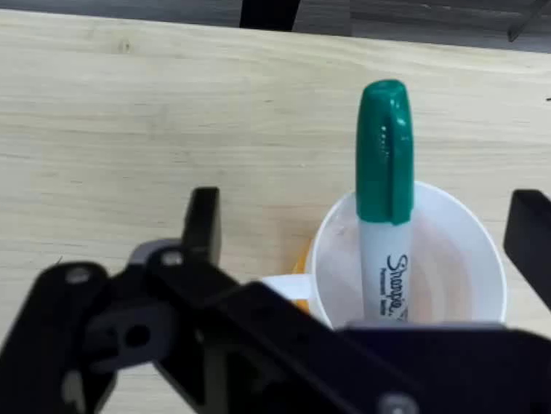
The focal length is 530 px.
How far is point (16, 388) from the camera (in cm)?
8.0
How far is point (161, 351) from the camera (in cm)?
11.6
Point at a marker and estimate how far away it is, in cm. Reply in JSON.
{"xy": [383, 125], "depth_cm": 18.0}
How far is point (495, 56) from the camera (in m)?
0.341
